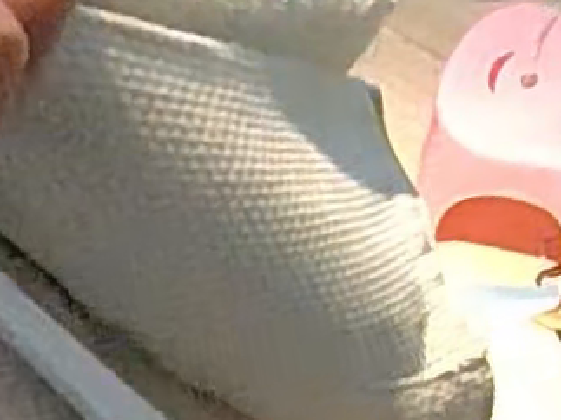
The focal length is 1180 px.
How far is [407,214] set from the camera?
390 mm

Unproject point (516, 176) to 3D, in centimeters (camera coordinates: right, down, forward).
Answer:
(28.2, -4.1, 140.0)

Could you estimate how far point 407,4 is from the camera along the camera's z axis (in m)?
1.822

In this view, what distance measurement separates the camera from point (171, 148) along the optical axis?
10.34 inches

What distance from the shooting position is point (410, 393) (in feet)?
1.181

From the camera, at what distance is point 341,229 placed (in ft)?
1.070

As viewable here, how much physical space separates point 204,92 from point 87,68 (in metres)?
0.040

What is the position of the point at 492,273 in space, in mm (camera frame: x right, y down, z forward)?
(272, 81, 1498)

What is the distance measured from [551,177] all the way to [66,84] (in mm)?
1204

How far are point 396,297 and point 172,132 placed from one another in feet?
0.377

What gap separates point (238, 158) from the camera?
0.937 feet

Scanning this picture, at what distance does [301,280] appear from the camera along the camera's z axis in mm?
308

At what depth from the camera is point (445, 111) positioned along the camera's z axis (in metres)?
1.435

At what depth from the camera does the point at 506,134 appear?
1.402 m

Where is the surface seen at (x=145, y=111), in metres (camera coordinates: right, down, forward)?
(-0.028, -0.020, 0.256)
